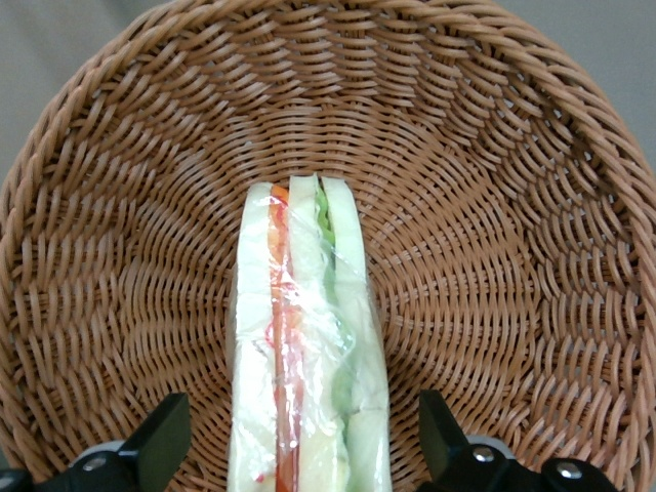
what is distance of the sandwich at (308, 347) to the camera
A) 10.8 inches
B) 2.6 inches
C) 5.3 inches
C
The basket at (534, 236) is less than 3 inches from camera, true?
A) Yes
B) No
B
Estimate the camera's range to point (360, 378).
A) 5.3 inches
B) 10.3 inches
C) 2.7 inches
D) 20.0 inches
A
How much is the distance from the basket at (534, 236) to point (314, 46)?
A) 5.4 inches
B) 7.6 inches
A
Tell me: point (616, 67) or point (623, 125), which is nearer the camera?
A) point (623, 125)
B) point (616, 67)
A
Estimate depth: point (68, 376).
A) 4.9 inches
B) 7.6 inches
B
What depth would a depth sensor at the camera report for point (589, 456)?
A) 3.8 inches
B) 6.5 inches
B
